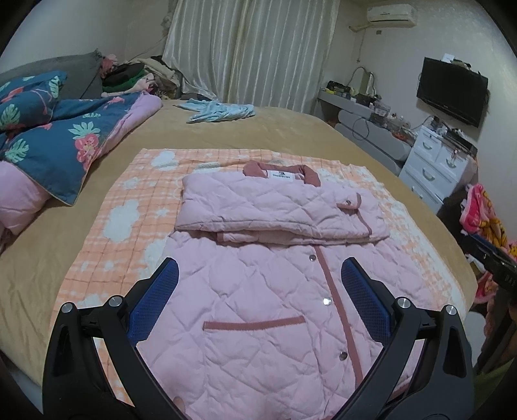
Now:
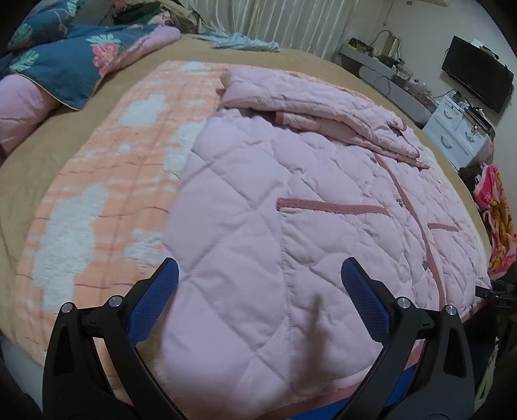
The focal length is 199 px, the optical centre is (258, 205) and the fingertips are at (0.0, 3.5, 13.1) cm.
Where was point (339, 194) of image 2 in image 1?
[254, 312]
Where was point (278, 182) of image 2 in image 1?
[206, 309]
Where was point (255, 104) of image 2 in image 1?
[199, 228]
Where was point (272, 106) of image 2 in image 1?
[213, 229]
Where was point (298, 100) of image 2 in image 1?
[234, 221]
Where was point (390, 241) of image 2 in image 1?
[290, 348]
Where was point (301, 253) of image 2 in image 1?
[214, 358]
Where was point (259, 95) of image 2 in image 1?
[202, 219]
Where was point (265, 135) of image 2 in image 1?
[206, 260]
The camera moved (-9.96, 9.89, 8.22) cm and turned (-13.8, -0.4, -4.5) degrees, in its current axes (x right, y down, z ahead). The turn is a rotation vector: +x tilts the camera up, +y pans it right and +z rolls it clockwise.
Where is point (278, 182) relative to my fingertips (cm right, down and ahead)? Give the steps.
Match in image 1: (206, 309)
Lens distortion: too large to triangulate
Depth by eye ≈ 19.0 cm
Right of the camera = (x − centre x) × depth ÷ focal length = (278 − 258) × 19.0 ÷ 199 = 1.9 cm
Down from the camera = (y − centre y) × depth ÷ focal length = (182 − 205) × 19.0 ÷ 199 = -2.2 cm
From the fingertips = (right, down, depth) − fingertips = (1.9, -2.2, 19.0) − (0.0, 3.5, 13.1) = (1.9, -5.7, 5.9) cm
Would closing now pinch that exact spot? no
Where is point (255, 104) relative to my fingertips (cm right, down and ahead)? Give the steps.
Match in image 1: (199, 228)
Lens distortion: too large to triangulate
Depth by eye ≈ 27.0 cm
Right of the camera ≈ -0.5 cm
Down from the camera ≈ -15.1 cm
From the fingertips = (right, down, depth) − fingertips = (-0.5, -15.1, 27.0) − (0.0, 3.5, 13.1) = (-0.5, -18.6, 13.9) cm
Would closing now pinch that exact spot? no
